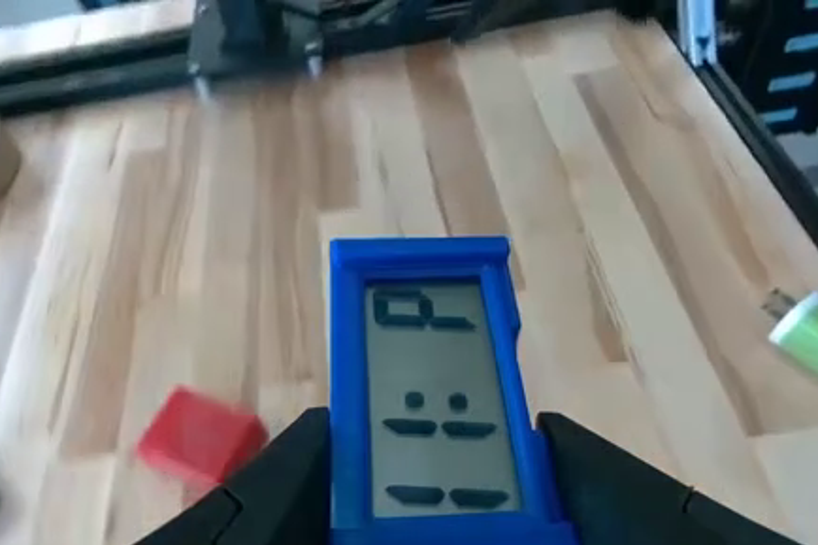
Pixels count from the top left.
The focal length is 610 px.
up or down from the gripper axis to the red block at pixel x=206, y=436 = down
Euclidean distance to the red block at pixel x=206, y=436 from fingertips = 249 mm
